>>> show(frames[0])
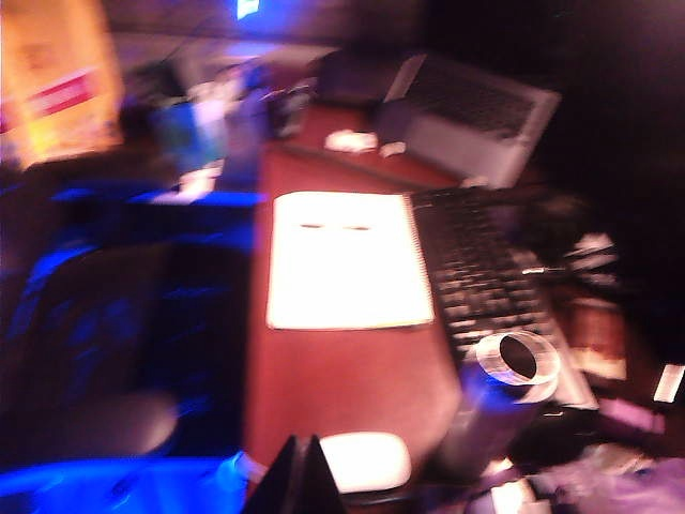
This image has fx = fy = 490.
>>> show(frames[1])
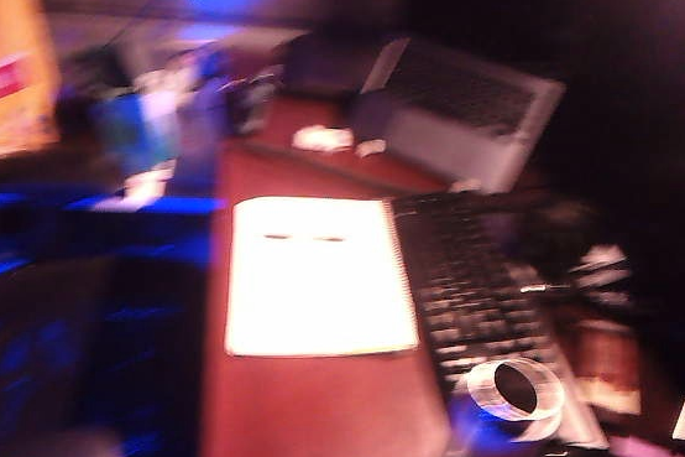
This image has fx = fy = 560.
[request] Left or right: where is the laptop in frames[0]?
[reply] Right.
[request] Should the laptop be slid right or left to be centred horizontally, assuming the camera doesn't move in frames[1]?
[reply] Left.
